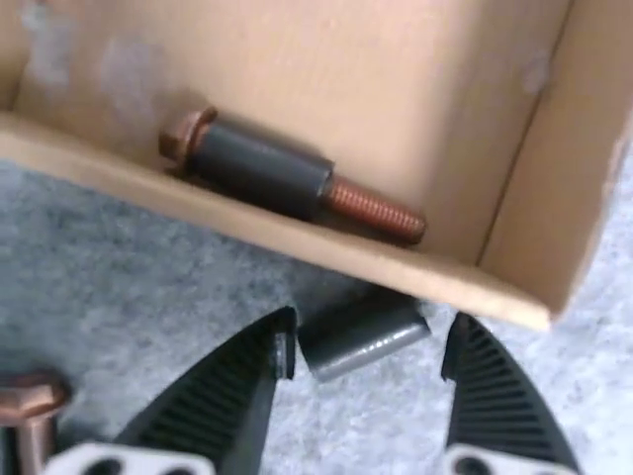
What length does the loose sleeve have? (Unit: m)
0.036 metres
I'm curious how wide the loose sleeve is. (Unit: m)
0.019 metres
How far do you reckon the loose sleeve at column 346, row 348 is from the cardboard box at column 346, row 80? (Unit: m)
0.078 metres
